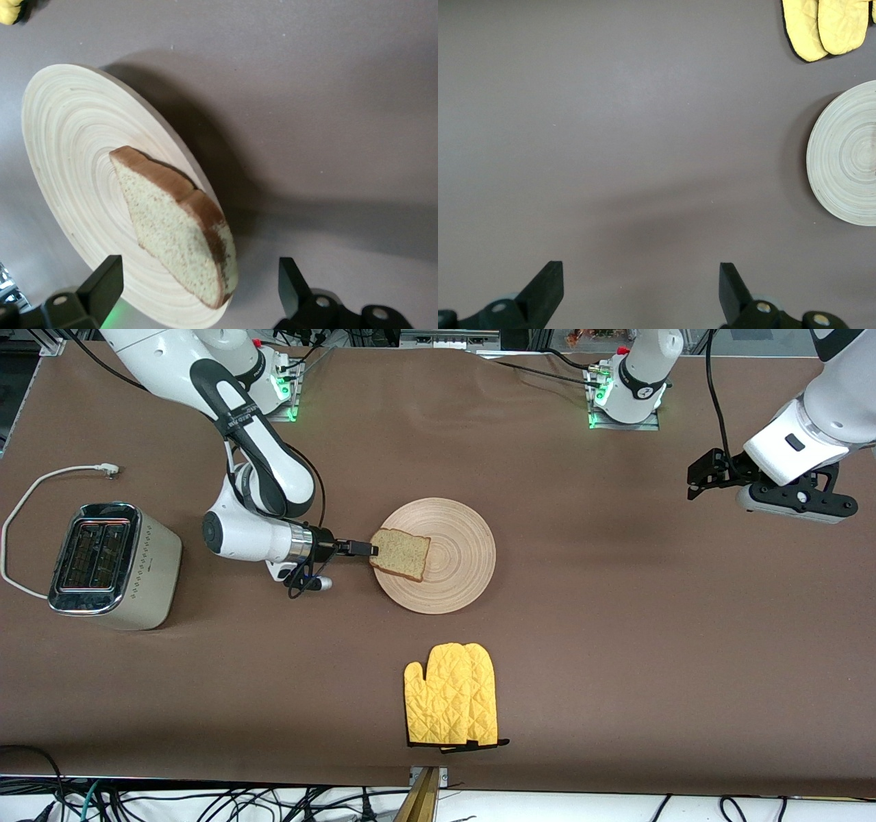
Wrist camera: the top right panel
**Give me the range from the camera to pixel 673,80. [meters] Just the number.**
0.534

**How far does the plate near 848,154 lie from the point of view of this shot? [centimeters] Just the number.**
55.0

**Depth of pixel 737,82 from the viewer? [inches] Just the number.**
21.2

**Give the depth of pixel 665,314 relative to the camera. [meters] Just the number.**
0.607

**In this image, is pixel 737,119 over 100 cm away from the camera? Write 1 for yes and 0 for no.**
0

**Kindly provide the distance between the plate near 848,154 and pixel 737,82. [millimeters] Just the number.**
279

